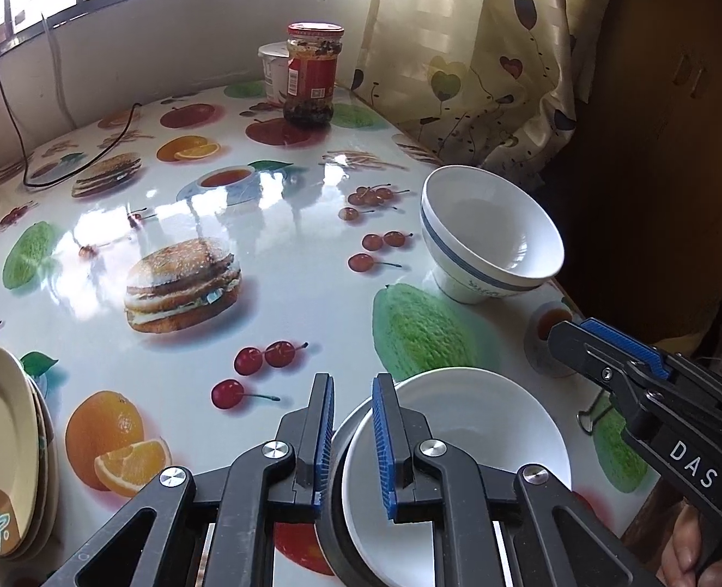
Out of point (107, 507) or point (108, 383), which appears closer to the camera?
point (107, 507)

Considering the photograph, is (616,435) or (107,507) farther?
(616,435)

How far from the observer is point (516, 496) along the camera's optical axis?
0.06m

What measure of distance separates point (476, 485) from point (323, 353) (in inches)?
6.17

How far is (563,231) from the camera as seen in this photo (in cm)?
85.4

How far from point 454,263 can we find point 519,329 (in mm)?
98

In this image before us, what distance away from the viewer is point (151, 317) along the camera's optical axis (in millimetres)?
202

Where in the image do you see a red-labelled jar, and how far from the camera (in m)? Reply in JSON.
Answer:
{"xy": [314, 75], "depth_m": 0.330}

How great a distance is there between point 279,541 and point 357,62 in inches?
24.99

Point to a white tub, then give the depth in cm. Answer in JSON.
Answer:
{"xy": [273, 67], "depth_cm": 36.8}

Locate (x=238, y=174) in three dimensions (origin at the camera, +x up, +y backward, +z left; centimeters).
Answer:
(12.1, -31.0, 12.3)

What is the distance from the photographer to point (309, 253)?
0.851 feet

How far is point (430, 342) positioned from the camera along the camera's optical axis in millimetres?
229

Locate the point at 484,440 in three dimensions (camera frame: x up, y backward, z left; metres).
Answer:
(-0.072, -0.146, -0.061)

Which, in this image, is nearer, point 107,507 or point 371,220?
point 107,507

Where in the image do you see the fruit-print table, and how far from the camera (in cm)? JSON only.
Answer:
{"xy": [298, 195], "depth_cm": 30.1}

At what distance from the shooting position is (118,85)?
1.193ft

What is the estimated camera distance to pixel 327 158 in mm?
347

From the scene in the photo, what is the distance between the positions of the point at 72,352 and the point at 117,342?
4.3 cm

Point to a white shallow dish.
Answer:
[478,457]

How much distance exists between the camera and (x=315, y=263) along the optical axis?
0.26 metres
